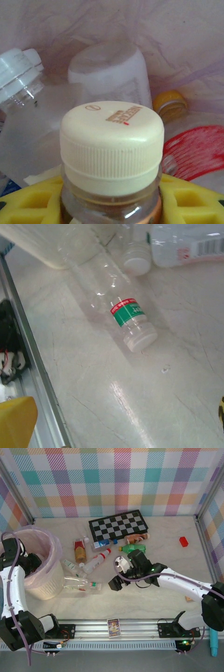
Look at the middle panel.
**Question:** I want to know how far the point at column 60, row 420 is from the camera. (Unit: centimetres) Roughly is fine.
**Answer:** The depth is 28 cm.

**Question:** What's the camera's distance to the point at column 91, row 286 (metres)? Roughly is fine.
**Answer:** Depth: 0.24 m.

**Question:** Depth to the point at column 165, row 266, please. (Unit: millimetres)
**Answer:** The camera is 233 mm from the point at column 165, row 266.

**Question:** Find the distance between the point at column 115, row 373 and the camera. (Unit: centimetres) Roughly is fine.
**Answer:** Around 25 cm.

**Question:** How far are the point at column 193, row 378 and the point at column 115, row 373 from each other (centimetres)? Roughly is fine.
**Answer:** Estimated: 10 cm.

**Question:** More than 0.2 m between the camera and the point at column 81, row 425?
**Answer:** yes

